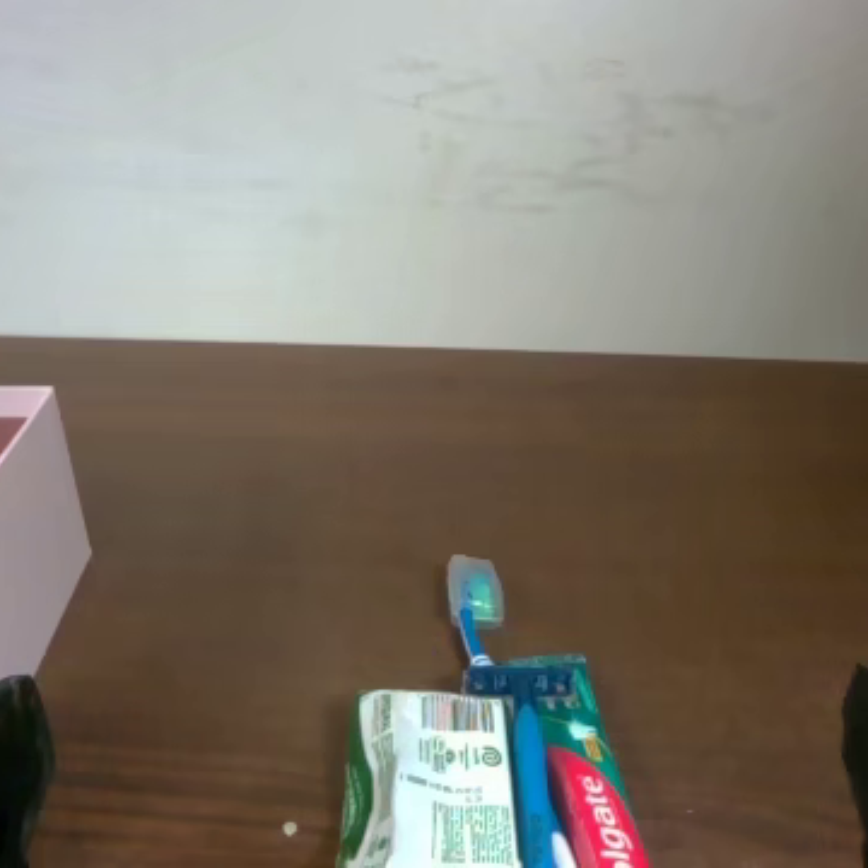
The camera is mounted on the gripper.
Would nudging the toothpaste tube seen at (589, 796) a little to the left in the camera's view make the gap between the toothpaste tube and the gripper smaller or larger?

smaller

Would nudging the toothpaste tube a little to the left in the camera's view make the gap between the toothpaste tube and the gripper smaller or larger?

smaller

